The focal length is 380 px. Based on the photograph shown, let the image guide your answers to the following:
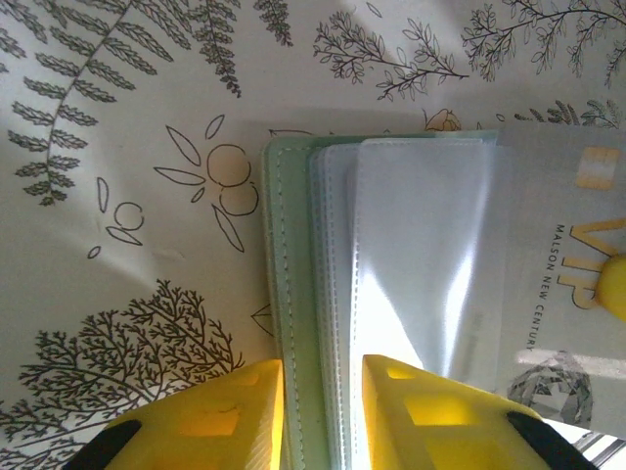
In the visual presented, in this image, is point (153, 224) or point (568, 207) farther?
point (568, 207)

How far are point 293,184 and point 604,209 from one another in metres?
0.10

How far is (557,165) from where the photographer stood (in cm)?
12.2

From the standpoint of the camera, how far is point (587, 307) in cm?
12.0

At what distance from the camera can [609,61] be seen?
0.573 feet

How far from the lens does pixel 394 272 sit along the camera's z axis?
0.346 feet

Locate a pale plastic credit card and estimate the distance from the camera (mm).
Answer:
(577, 245), 120 mm

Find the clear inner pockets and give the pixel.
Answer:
(421, 255)

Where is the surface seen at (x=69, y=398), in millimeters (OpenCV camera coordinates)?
(-50, 33, 77)

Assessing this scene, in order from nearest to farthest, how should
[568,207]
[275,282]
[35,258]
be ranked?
[35,258], [275,282], [568,207]

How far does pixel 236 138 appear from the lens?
9.0 centimetres

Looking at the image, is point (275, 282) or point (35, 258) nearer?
point (35, 258)

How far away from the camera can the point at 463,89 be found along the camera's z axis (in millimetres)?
127

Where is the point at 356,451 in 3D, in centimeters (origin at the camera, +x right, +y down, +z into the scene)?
(1.1, 6.1, 10.8)

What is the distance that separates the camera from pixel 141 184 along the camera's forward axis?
0.08 meters

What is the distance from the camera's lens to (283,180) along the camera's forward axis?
92mm

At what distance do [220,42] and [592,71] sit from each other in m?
0.17

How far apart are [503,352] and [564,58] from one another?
4.83 inches
